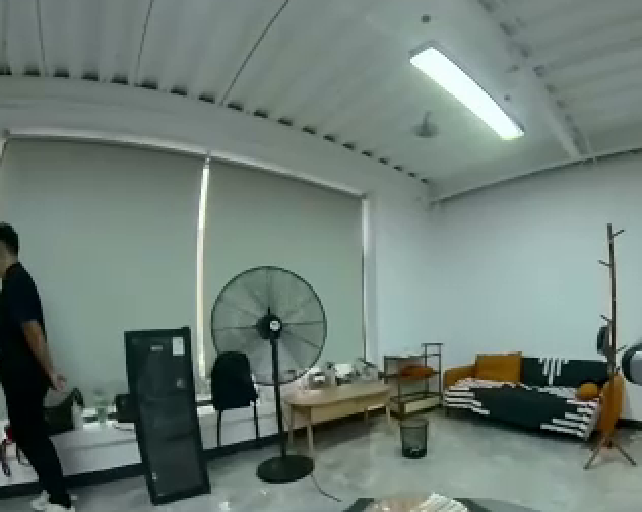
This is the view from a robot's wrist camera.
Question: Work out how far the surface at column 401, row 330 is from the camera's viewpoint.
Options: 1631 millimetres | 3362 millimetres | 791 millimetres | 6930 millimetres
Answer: 3362 millimetres

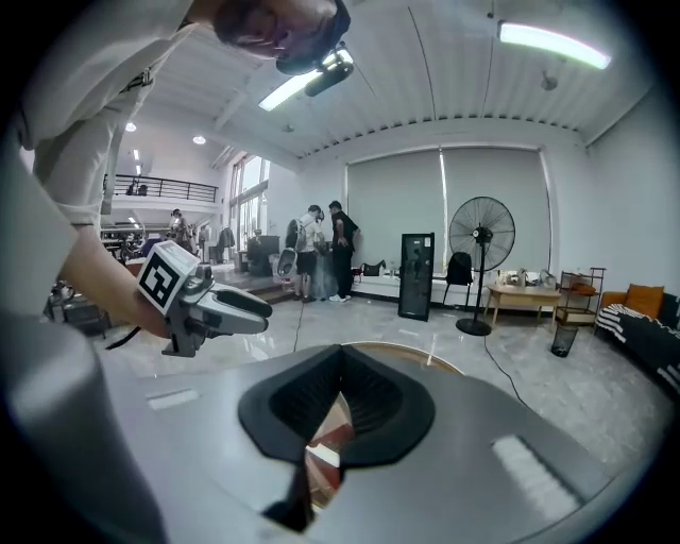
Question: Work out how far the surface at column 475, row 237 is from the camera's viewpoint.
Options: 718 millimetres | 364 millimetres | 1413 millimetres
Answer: 1413 millimetres

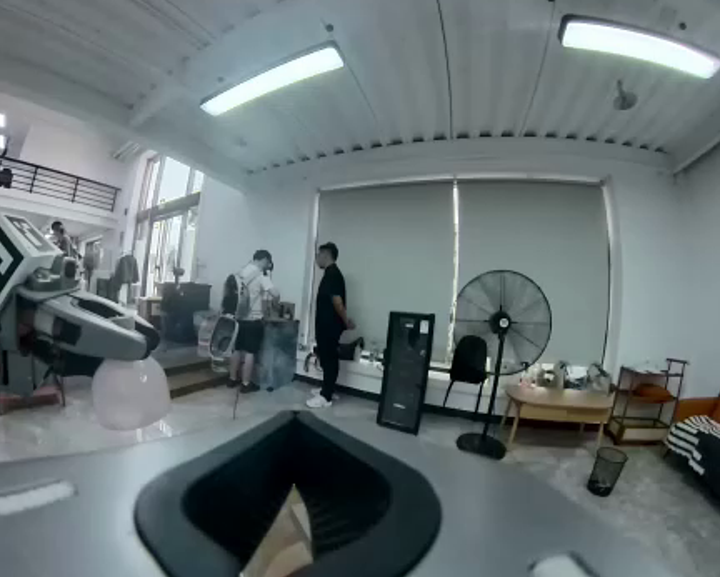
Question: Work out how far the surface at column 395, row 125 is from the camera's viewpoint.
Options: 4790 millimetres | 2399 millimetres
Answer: 2399 millimetres

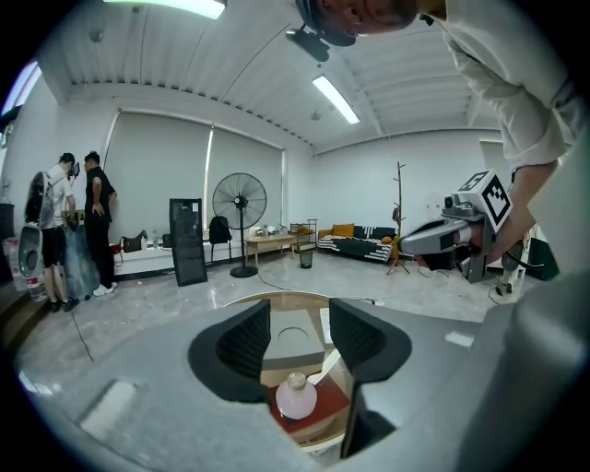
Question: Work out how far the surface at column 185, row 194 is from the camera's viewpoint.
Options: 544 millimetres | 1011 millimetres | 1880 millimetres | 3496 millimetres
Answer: 1880 millimetres

